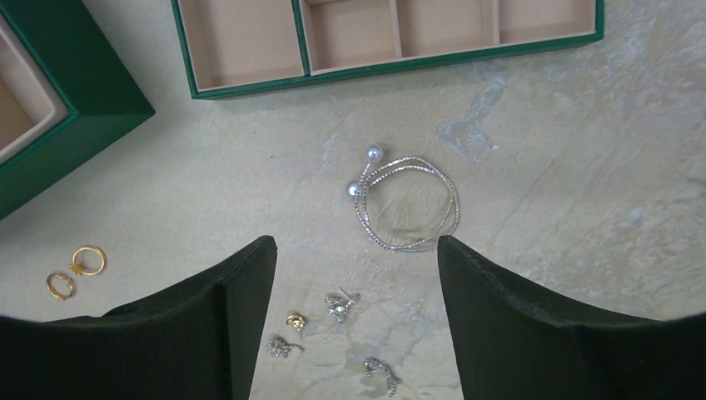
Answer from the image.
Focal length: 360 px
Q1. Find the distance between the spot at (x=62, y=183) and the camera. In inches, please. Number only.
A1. 9.8

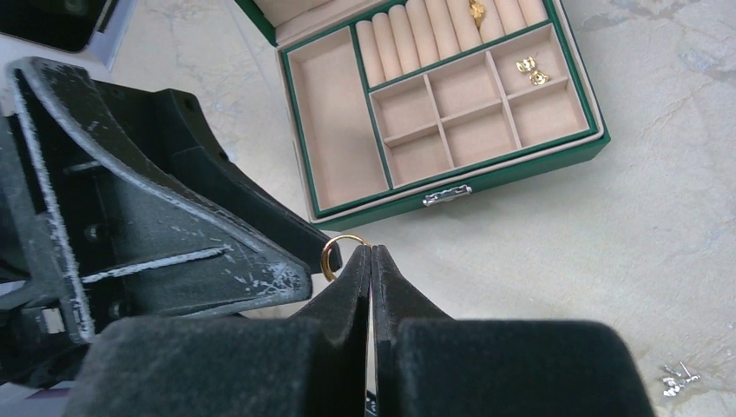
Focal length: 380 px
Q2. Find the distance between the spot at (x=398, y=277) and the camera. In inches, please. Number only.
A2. 4.2

